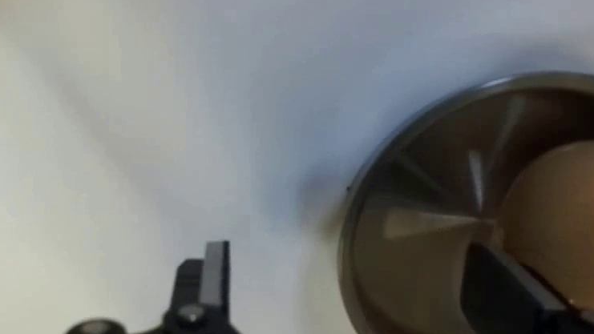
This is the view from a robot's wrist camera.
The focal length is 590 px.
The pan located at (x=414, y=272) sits 18.4 centimetres from the camera.
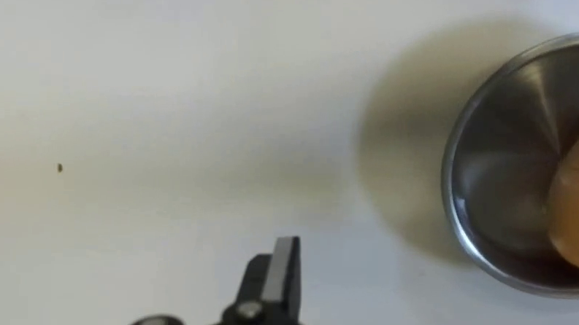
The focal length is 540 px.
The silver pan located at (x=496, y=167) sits 20.4 centimetres from the camera.
